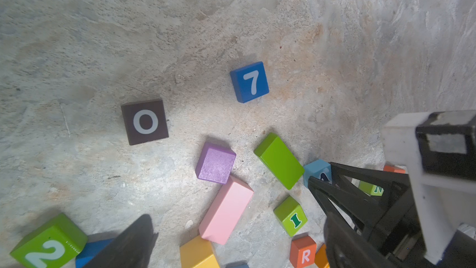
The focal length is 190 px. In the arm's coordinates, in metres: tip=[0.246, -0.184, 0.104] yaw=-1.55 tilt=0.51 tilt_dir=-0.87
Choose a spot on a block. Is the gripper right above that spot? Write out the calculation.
Block: at (317, 172)
Spot straight below the gripper: (204, 161)
Offset right in the picture: about 0.130 m
Offset up in the picture: about -0.033 m
Picture right, in the arm's axes = (cos(yaw), sin(yaw)) = (cos(-1.55), sin(-1.55)) = (0.021, -1.000)
Picture up, in the arm's axes = (-sin(yaw), cos(yaw)) = (1.000, 0.021)
Move = offset right * picture right + offset up * picture up = 0.130 * (0.021, -1.000) + (-0.033) * (1.000, 0.021) = (-0.030, -0.131) m
Goal = tip + move = (0.246, -0.184) + (-0.030, -0.131) = (0.216, -0.315) m
Length of the move = sqrt((-0.030)^2 + (-0.131)^2) = 0.134 m
Lined up (within 0.02 m)? 0.134 >= 0.02, so no
